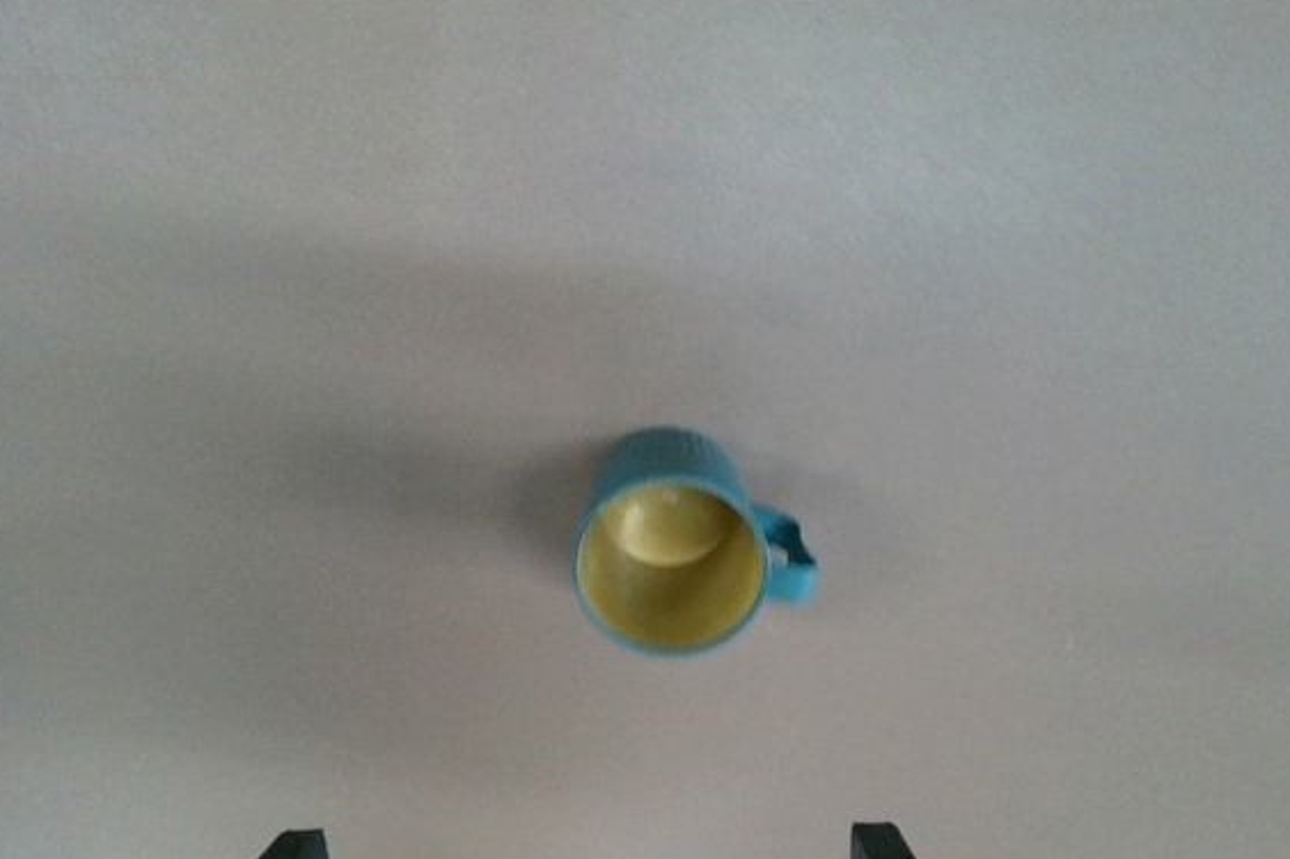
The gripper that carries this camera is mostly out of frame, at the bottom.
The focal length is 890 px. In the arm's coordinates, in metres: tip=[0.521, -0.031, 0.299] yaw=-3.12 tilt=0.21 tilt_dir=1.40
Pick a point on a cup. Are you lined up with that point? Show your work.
Cup: at (681, 560)
Spot straight below the gripper: (639, 490)
Gap right in the picture ≈ 0.018 m
Gap up in the picture ≈ -0.054 m
Picture right, in the arm's axes = (cos(yaw), sin(yaw)) = (cos(-3.12), sin(-3.12)) = (-1.000, -0.022)
Picture up, in the arm's axes = (-sin(yaw), cos(yaw)) = (0.022, -1.000)
Move = gap right × picture right + gap up × picture up = 0.018 × (-1.000, -0.022) + (-0.054) × (0.022, -1.000) = (-0.019, 0.054) m
Goal = tip + move = (0.521, -0.031) + (-0.019, 0.054) = (0.502, 0.023) m
Length of the move = √((-0.019)² + 0.054²) = 0.057 m
Lined up (within 0.02 m)? 0.057 ≥ 0.02, so no
